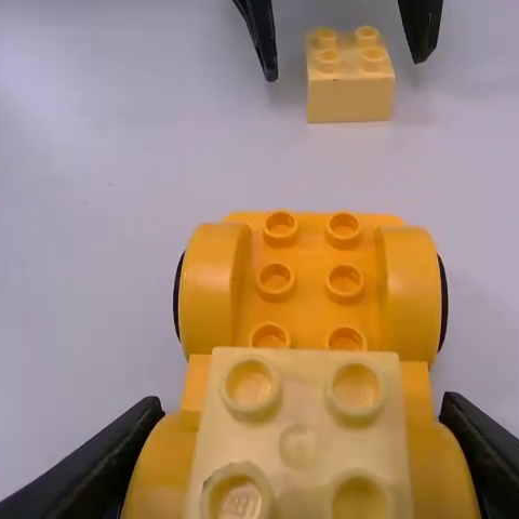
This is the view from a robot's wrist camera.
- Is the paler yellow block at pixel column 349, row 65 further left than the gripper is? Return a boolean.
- false
